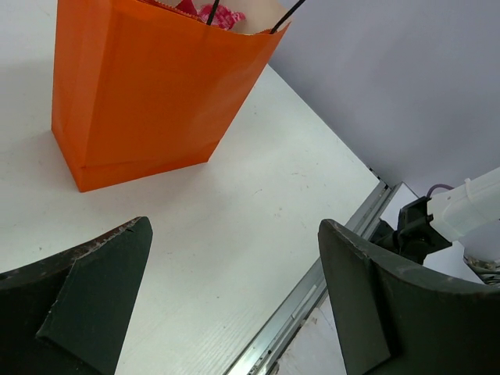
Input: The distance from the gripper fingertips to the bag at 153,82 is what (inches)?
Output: 7.9 inches
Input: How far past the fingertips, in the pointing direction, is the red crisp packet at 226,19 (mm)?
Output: 308 millimetres
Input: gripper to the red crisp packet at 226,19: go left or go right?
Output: Left
